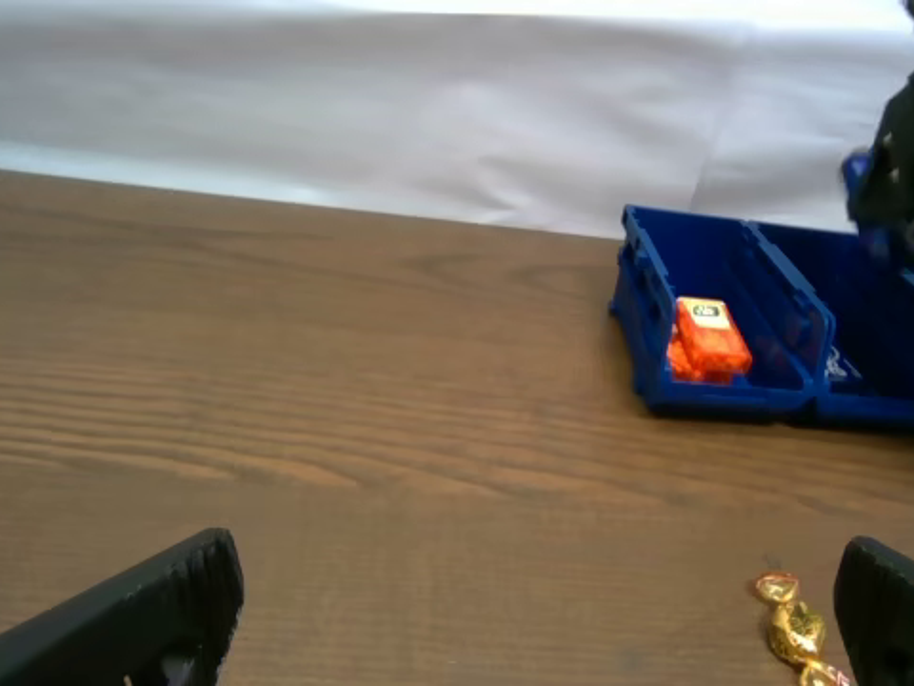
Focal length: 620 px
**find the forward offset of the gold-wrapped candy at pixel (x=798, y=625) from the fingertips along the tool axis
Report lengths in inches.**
5.0 inches.

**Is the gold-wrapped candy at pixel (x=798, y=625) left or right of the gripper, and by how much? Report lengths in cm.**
Right by 12.1 centimetres.

